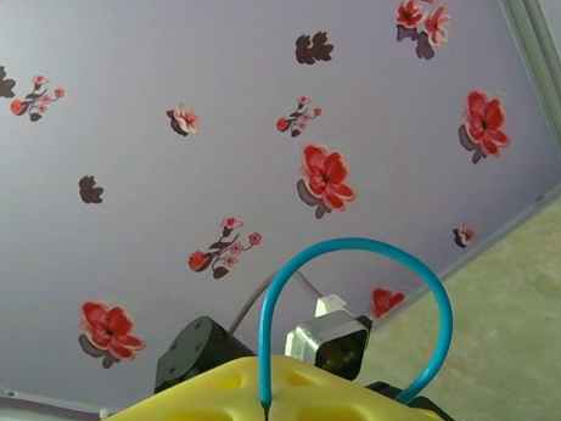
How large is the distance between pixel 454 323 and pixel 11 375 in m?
0.648

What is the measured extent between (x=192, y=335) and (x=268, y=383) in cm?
30.5

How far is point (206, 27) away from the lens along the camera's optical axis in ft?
2.037

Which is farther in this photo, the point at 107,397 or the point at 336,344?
the point at 107,397

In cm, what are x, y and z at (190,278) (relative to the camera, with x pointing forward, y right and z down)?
(71.9, -13.7, 10.2)

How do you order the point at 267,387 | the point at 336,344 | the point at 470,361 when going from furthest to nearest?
the point at 470,361 → the point at 336,344 → the point at 267,387

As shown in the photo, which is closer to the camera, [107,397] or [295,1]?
[295,1]

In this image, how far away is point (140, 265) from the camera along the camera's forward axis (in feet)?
2.277

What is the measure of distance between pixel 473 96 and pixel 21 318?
0.760 metres

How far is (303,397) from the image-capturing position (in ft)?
0.243

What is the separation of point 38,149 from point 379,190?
50.1 centimetres

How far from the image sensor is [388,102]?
2.353ft

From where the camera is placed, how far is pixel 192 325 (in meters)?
0.380

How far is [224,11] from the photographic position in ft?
2.037

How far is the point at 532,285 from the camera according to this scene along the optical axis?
2.123 feet

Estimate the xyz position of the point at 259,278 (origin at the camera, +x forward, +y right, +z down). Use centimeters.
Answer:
(74.8, -3.3, 10.5)

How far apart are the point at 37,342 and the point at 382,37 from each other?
0.678 meters

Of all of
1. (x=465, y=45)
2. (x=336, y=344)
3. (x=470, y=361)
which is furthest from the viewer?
(x=465, y=45)

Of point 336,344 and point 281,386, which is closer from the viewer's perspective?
point 281,386

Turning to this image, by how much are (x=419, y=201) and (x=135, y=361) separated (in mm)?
518

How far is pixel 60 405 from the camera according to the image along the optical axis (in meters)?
0.368

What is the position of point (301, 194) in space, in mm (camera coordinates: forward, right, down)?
(725, 31, -25)

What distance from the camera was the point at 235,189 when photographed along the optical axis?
69.7 centimetres
